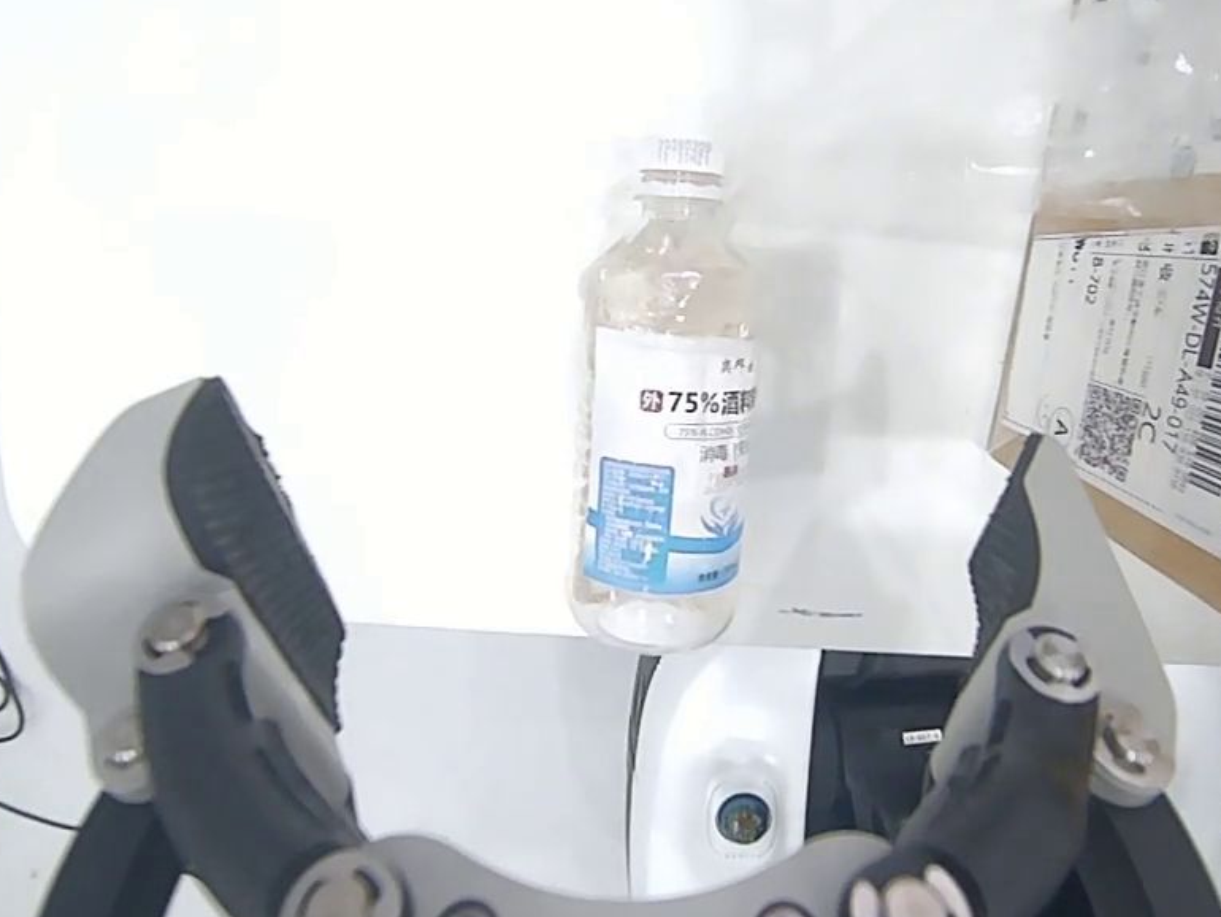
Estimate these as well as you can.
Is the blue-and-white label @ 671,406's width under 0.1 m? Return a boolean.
True

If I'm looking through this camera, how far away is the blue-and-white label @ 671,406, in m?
0.246 m

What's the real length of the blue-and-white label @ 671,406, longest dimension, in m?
0.088 m

